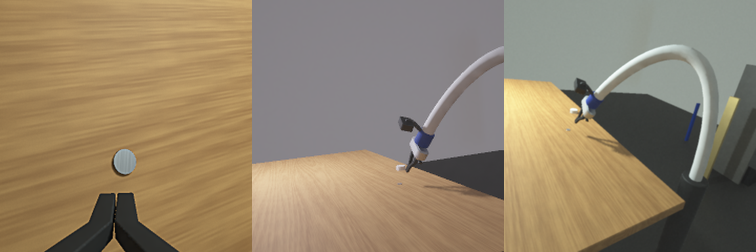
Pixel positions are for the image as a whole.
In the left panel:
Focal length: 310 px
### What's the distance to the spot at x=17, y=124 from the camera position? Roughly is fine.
0.20 meters

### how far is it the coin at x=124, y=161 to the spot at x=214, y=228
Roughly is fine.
0.09 meters

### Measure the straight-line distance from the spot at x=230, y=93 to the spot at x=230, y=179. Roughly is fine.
0.08 meters

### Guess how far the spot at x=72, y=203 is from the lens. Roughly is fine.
0.21 meters

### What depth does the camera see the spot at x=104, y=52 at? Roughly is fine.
0.24 meters

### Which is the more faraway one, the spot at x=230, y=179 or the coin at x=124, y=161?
The spot at x=230, y=179

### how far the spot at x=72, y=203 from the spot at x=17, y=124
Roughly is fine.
0.06 meters

